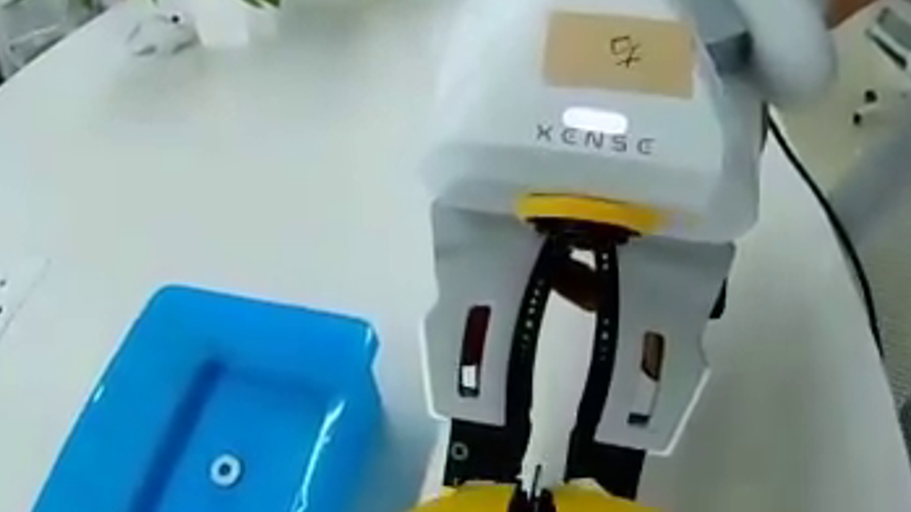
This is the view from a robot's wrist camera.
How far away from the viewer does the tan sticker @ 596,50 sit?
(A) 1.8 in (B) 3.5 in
B
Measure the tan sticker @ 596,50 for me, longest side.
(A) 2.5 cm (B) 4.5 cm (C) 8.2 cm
A
